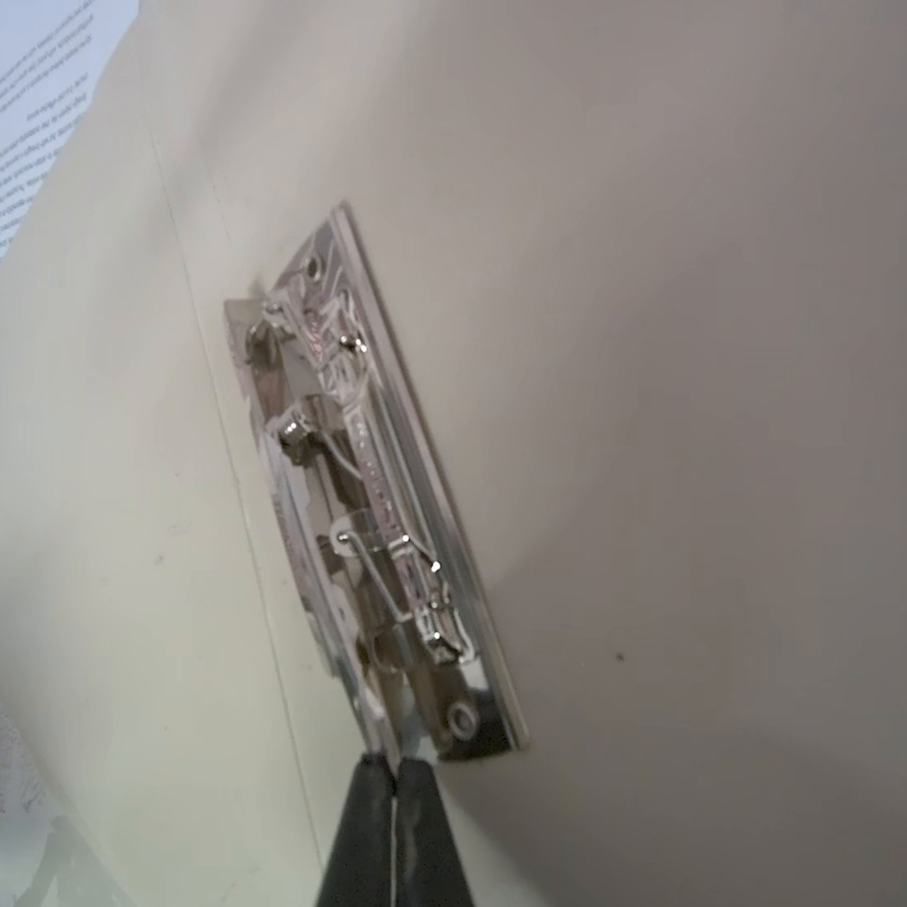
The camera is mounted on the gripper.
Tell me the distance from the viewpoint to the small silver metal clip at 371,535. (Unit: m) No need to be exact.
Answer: 0.10
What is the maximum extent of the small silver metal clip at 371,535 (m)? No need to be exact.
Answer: 0.09
